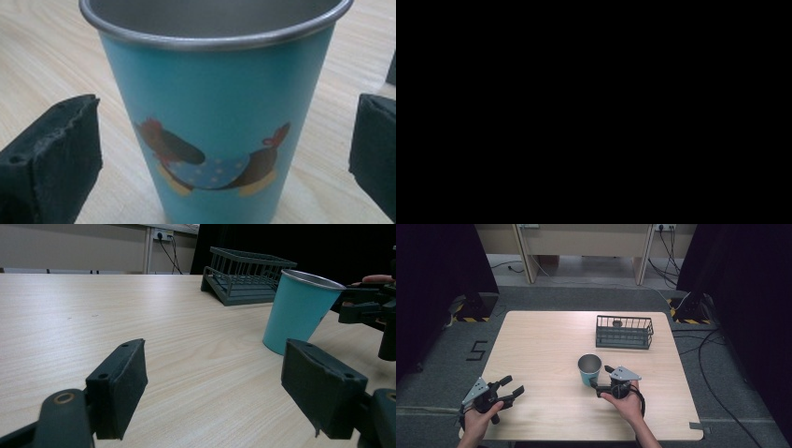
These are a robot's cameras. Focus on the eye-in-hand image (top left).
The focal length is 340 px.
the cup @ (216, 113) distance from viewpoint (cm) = 9.7
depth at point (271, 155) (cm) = 11.8
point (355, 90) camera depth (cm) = 24.2
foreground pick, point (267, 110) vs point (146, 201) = point (267, 110)
